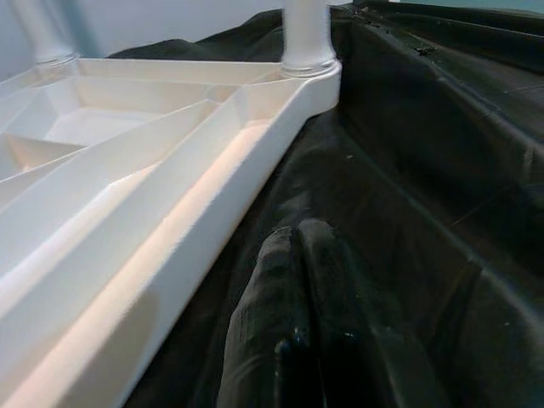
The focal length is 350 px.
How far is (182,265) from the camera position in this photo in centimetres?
15.8

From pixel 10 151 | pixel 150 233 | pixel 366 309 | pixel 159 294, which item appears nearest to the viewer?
pixel 366 309

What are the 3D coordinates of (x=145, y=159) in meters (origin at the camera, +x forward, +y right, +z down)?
(0.260, -0.096, -0.032)

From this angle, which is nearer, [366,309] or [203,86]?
[366,309]

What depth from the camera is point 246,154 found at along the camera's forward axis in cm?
20.3

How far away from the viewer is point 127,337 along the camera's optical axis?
13.0cm

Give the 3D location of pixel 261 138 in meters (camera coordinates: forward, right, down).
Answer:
(0.216, -0.007, -0.040)

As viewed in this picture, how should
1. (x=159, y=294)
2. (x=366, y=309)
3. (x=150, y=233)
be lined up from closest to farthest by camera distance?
(x=366, y=309)
(x=159, y=294)
(x=150, y=233)

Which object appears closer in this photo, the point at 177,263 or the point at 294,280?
the point at 294,280

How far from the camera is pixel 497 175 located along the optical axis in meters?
0.171

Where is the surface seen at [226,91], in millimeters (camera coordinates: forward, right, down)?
(284, -38, -91)

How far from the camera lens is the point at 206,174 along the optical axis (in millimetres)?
248

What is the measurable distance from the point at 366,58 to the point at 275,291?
0.283 metres

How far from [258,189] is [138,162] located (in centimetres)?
10.1

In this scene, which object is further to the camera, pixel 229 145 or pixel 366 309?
pixel 229 145

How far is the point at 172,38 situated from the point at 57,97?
19.1 cm

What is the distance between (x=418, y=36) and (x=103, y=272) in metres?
0.346

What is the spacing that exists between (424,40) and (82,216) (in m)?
0.333

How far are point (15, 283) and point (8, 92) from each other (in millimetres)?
265

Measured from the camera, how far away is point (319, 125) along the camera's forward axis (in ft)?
0.908

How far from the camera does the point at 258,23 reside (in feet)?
1.335

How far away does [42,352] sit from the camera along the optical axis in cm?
15.5

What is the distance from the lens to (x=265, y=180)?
9.02 inches
